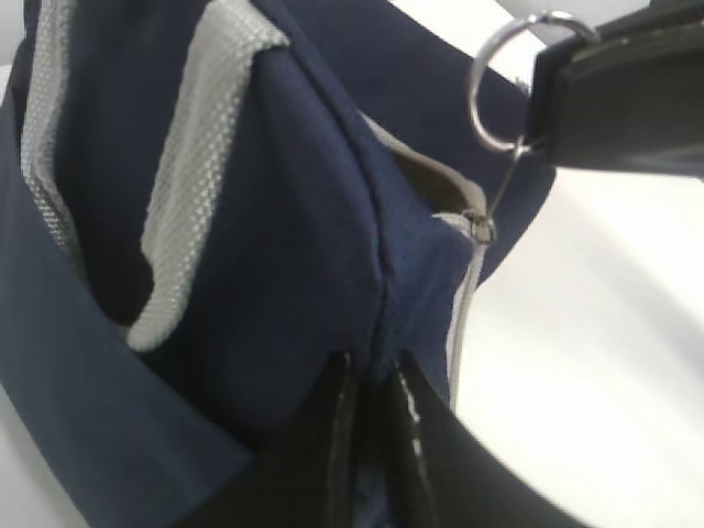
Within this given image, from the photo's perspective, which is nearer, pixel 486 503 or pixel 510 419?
pixel 486 503

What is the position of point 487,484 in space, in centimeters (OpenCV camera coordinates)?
(1.7, 3.1, 7.0)

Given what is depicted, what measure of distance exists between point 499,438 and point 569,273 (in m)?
0.157

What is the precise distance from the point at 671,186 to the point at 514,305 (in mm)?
275

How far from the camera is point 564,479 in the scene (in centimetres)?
32.9

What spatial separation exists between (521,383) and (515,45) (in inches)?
15.81

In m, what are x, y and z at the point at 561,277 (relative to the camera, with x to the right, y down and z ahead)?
(0.162, 0.025, 0.420)

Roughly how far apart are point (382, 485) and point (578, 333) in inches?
12.96

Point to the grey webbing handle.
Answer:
(193, 175)

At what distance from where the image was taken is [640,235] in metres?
0.482

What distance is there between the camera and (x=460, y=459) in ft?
0.249

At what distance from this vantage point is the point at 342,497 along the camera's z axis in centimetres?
6.9

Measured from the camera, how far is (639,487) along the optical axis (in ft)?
1.117

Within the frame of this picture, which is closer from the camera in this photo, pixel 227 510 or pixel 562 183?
pixel 227 510

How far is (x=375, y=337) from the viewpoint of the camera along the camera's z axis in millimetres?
100

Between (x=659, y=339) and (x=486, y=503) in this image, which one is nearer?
(x=486, y=503)

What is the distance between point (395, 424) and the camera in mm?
89

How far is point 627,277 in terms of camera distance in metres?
0.444
